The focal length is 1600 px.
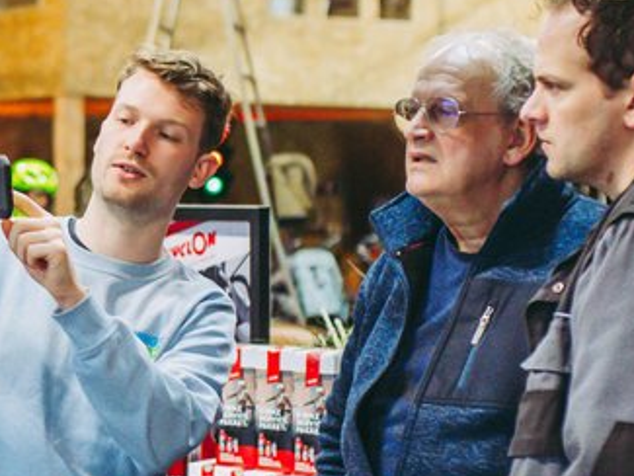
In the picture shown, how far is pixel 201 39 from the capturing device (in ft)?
48.5

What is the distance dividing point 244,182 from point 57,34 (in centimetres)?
530

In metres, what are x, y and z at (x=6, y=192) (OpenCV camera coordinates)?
(-0.41, -0.06, 2.14)

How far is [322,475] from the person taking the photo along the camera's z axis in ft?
8.91

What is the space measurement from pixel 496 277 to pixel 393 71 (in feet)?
46.6

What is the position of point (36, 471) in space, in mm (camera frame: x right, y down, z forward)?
(-404, 335, 2305)

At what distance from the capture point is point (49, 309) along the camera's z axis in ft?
7.85

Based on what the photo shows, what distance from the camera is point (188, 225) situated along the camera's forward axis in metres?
3.89

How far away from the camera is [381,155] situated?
1993 centimetres

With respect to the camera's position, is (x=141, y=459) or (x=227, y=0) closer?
(x=141, y=459)

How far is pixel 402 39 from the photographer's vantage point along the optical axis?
54.4 ft

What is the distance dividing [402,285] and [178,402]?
0.46m

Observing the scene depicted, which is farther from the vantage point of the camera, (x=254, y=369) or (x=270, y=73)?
(x=270, y=73)

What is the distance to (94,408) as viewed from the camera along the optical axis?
7.33ft

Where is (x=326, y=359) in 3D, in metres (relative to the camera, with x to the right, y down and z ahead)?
(0.02, 0.24, 3.21)

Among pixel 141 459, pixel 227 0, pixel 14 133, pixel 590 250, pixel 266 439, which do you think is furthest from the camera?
pixel 14 133

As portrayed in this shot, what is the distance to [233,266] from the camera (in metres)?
3.79

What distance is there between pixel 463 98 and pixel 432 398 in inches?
18.4

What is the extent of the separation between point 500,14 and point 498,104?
1523cm

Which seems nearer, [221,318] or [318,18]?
[221,318]

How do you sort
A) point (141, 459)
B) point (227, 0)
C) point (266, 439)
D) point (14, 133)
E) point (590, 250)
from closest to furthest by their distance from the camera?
point (590, 250)
point (141, 459)
point (266, 439)
point (227, 0)
point (14, 133)

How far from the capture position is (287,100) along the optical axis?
15727mm

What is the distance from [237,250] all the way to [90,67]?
1057 centimetres
